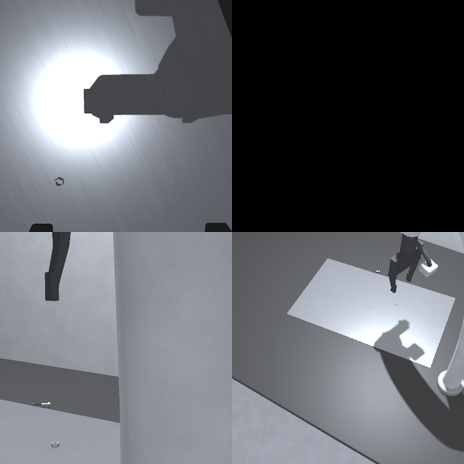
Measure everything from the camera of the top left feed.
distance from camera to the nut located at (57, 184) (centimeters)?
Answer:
approximately 32.9cm
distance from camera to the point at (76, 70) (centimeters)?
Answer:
approximately 30.8cm
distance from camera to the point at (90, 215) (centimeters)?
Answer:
approximately 33.9cm
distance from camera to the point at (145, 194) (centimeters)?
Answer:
approximately 33.5cm
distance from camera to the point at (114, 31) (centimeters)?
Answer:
approximately 30.2cm
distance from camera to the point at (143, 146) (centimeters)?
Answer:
approximately 32.5cm
